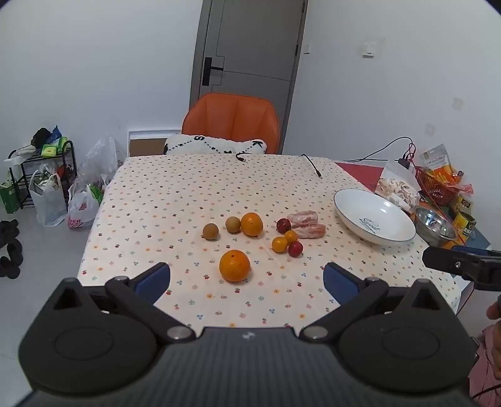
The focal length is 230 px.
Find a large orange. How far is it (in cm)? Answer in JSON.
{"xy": [234, 265], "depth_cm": 29.4}
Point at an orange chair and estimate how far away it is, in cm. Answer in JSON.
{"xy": [232, 122], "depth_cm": 112.5}
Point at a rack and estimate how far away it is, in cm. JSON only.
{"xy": [73, 160], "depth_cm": 151.7}
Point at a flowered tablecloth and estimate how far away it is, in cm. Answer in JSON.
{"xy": [175, 200], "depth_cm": 45.7}
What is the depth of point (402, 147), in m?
0.965
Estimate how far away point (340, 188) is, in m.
0.632
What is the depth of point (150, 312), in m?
0.067
